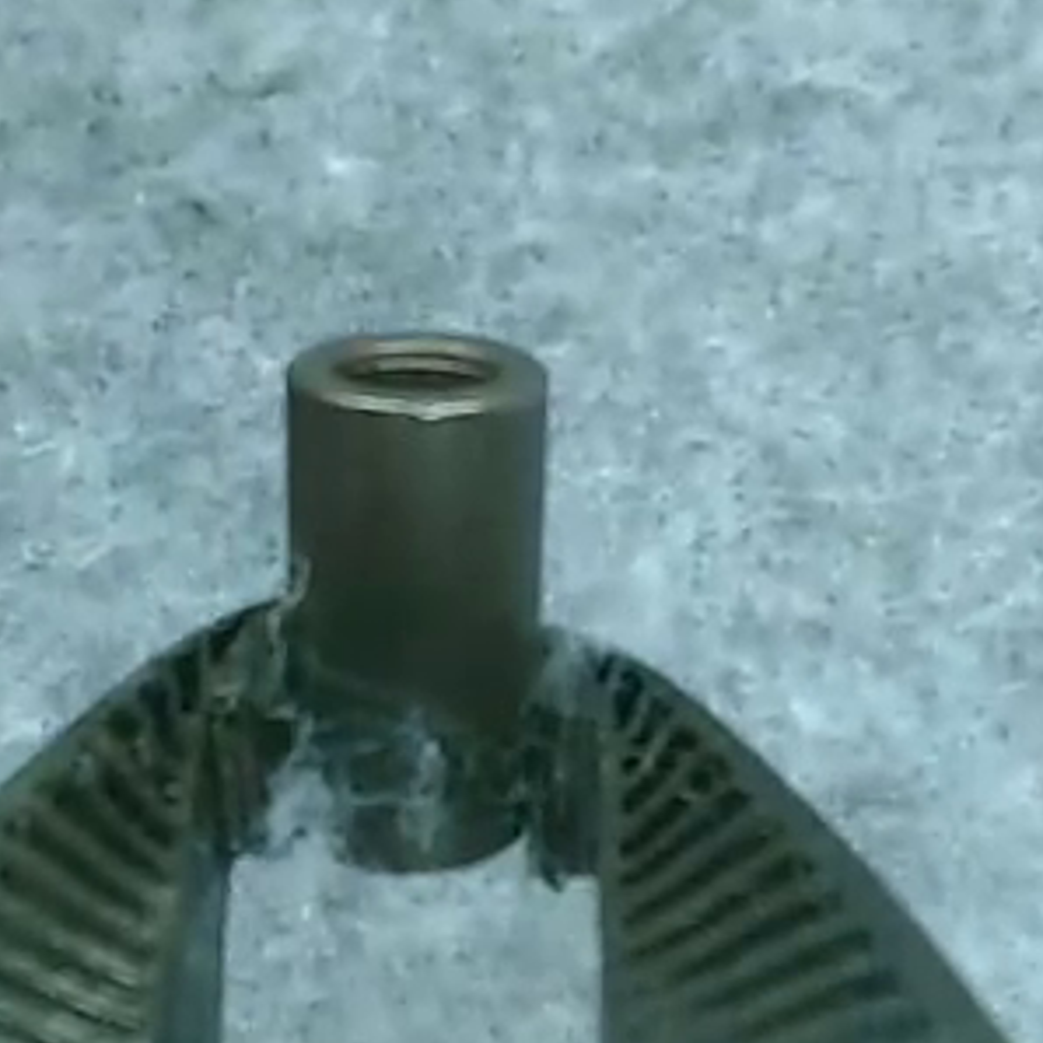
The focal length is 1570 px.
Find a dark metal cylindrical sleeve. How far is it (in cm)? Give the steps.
Location: (418, 432)
Edges: (292, 602), (540, 602)
Span in the image = 540 − 292 = 248 px
Physical span ≈ 1.8 cm
Depth = focal length × physical span / span in the image = 1570 × 1.8 / 248 = 11.4 cm
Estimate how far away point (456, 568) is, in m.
0.112
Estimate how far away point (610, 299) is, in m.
0.158
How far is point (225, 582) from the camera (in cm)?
16.2
